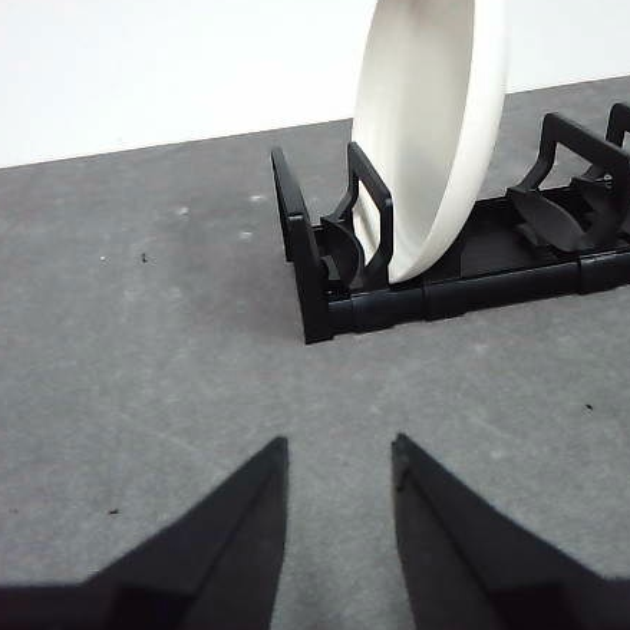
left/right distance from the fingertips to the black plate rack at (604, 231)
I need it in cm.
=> right: 15.2 centimeters
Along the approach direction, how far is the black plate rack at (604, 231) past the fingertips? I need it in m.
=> approx. 0.255 meters
